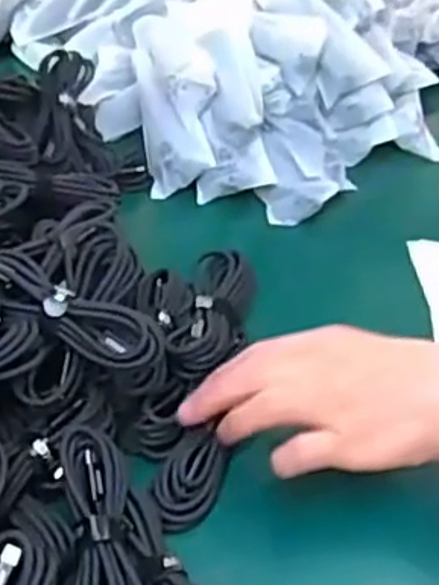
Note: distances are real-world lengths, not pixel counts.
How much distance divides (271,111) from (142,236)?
0.151 metres

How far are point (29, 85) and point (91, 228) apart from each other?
0.200 m

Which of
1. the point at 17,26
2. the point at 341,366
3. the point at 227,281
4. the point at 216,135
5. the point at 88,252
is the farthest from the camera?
the point at 17,26

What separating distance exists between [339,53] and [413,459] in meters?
0.395

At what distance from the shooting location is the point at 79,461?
42.7cm

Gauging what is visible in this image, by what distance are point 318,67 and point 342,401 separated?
1.208 ft

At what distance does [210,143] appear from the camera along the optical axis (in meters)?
0.676

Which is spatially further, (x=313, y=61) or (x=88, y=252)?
(x=313, y=61)

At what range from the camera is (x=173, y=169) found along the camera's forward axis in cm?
67.0

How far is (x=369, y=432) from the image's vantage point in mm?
435

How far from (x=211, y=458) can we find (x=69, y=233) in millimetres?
156

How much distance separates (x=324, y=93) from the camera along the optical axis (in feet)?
2.364

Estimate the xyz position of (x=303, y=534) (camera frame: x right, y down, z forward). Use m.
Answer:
(0.044, 0.130, 0.470)

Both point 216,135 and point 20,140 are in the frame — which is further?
point 216,135

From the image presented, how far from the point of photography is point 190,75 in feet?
2.249

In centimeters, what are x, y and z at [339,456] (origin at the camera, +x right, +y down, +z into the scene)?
(5.9, 8.1, 43.2)

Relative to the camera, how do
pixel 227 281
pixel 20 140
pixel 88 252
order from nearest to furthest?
pixel 88 252
pixel 227 281
pixel 20 140

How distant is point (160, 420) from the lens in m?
0.475

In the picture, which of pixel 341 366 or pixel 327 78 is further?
pixel 327 78

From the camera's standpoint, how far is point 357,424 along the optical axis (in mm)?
434

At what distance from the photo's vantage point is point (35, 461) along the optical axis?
429mm

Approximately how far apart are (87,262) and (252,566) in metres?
0.189

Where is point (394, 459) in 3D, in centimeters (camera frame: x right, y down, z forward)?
(8.6, 8.3, 43.7)
